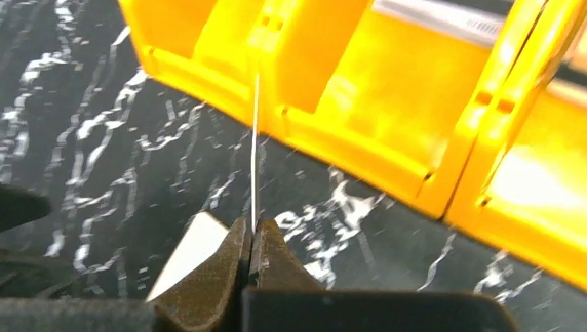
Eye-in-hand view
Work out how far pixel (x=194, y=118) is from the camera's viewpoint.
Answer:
Roughly 35.3cm.
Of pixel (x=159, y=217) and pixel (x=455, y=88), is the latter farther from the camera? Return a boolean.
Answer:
False
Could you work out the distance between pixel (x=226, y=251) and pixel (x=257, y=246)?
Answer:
The distance is about 0.9cm.
